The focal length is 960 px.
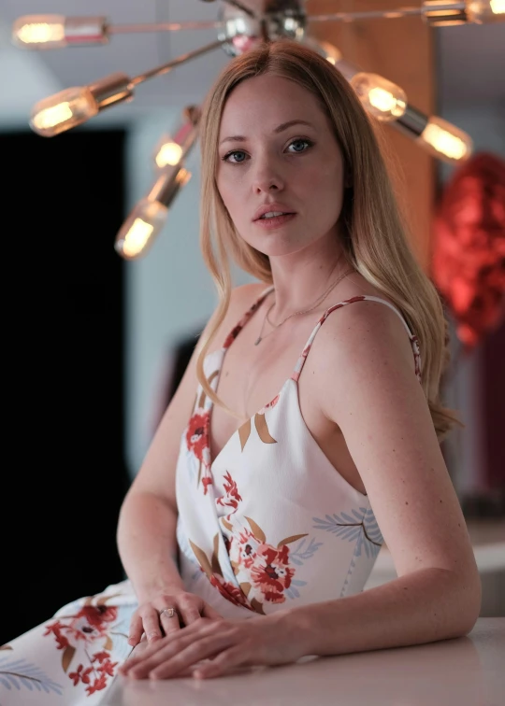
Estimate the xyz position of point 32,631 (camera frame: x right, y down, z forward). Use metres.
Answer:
(-0.35, 0.45, 1.53)

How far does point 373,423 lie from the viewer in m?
1.20

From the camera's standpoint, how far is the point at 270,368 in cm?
150

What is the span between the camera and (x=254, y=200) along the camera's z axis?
4.60 feet

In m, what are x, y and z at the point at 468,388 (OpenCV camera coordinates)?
(1.03, 0.17, 4.57)

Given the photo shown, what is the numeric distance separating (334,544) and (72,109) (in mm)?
814

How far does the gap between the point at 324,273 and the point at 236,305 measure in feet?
1.05

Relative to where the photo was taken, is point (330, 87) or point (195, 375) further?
point (195, 375)

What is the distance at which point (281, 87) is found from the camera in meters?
1.41

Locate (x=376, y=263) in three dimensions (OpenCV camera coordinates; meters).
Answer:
(0.18, -0.13, 1.42)

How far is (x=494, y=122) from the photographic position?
14.6 feet

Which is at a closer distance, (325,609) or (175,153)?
(325,609)

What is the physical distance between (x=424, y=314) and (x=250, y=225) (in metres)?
0.29

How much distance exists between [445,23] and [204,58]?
2402mm

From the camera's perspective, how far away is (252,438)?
1.39 m

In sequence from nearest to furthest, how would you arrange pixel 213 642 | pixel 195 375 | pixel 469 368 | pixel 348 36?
pixel 213 642 < pixel 195 375 < pixel 348 36 < pixel 469 368

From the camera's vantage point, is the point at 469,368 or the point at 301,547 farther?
the point at 469,368

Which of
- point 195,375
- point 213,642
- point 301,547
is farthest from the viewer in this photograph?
point 195,375

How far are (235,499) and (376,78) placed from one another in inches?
27.1

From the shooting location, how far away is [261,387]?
149 centimetres

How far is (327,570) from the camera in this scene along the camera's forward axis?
55.6 inches

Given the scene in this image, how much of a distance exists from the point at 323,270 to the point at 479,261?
1.67 m

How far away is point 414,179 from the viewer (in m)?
2.84
